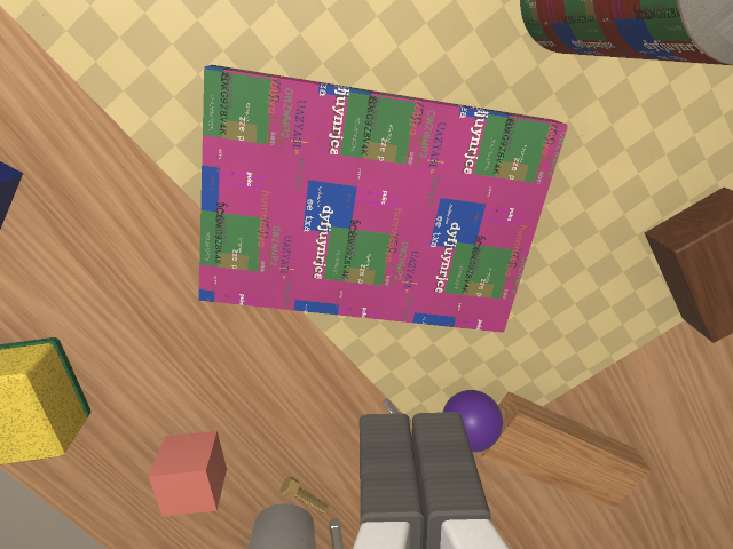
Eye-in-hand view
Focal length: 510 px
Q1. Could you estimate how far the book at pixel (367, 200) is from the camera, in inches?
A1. 10.7in.

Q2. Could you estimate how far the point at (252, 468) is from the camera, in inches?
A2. 14.6in.

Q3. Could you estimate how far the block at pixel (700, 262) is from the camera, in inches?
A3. 11.2in.

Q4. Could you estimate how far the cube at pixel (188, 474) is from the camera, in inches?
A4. 12.7in.

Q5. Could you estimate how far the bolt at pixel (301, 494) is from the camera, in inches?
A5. 14.7in.

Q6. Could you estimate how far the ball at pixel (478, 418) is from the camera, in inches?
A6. 12.6in.

